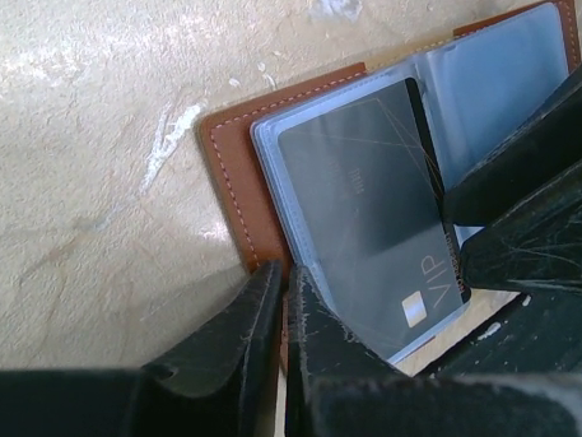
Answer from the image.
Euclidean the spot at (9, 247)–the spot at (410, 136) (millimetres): 119
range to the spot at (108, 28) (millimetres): 124
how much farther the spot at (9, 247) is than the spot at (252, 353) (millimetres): 36
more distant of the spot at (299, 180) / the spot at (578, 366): spot at (578, 366)
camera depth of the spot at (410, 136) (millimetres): 162
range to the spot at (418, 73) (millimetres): 161
